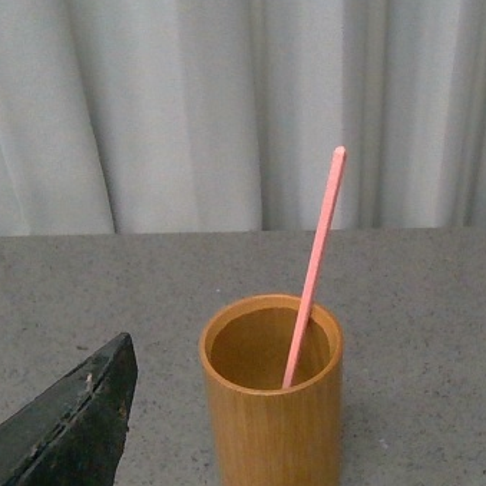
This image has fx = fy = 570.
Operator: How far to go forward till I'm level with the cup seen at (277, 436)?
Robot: 12.8 cm
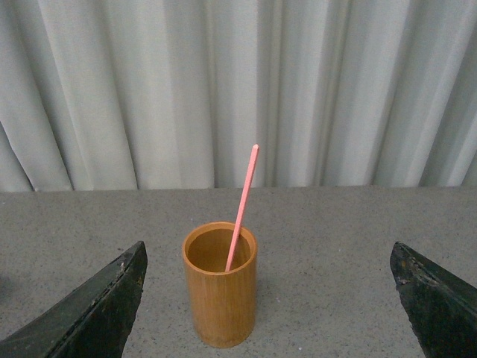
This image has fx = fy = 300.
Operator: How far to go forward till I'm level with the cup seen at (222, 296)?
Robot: 12.6 cm
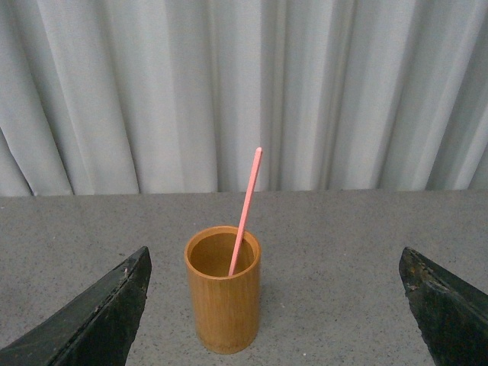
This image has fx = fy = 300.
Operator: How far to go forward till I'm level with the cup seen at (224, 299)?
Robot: 12.9 cm
